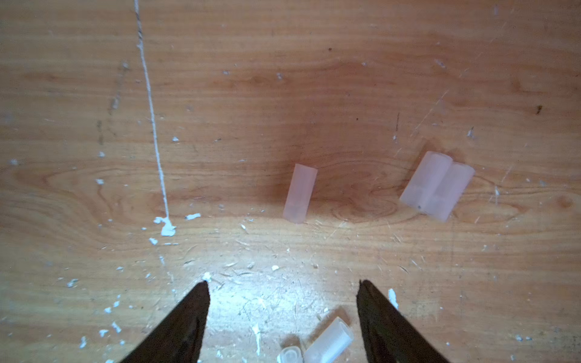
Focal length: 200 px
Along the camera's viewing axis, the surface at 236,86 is 14.2 centimeters out.
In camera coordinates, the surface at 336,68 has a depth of 14.0 centimeters.
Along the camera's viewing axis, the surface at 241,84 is 14.2 centimeters out.
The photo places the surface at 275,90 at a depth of 14.1 centimeters.
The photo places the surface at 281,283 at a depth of 14.9 centimeters.
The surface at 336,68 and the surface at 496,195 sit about 13.9 centimeters from each other.
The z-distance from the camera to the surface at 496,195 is 14.2 centimeters.
